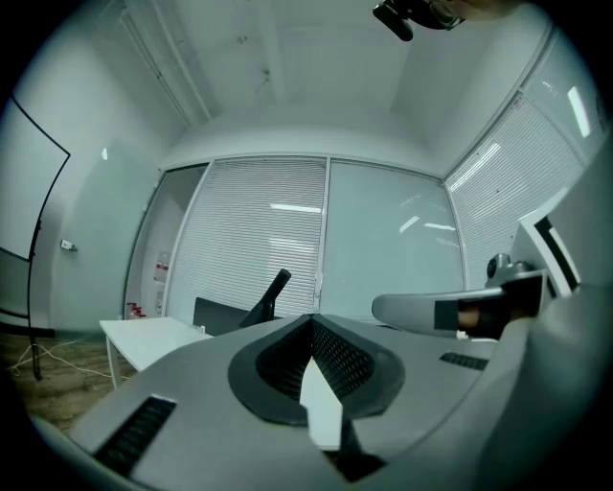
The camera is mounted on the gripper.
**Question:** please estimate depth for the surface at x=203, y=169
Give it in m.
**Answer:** 1.326

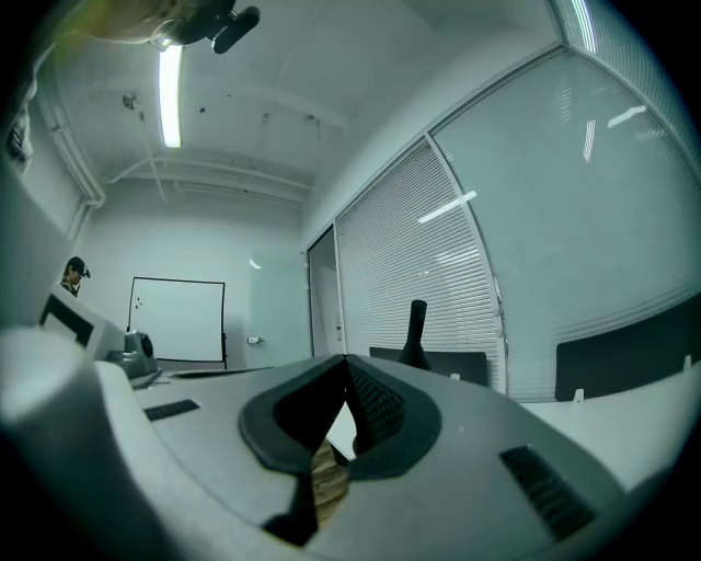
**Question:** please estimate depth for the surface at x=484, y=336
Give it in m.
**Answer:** 0.618

